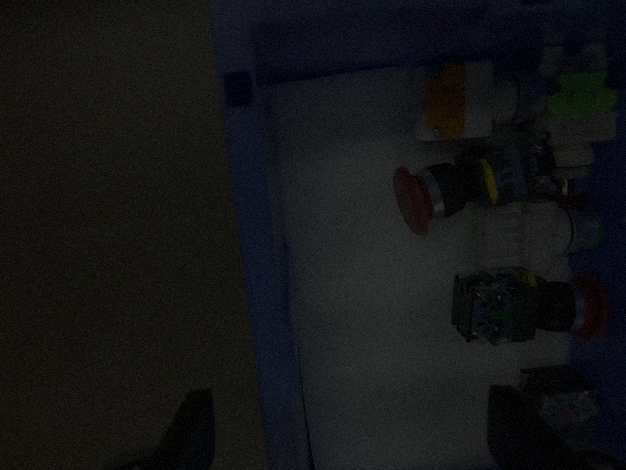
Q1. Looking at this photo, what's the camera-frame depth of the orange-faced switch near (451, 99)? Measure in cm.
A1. 21.8cm

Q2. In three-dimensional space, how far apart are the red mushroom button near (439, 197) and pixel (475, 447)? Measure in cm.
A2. 19.0cm

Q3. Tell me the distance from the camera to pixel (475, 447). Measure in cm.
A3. 30.8cm

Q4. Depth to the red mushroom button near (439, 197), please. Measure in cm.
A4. 22.6cm

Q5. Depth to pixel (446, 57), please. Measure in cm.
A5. 21.7cm

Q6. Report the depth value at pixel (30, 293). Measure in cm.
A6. 28.6cm

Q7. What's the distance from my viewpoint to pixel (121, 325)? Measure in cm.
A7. 29.2cm

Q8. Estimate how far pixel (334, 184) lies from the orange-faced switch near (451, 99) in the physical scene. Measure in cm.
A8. 7.8cm

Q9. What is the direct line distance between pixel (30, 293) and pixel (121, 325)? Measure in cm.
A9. 5.9cm

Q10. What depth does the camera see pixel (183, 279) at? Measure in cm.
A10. 28.8cm

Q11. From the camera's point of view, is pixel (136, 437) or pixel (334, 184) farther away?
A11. pixel (136, 437)

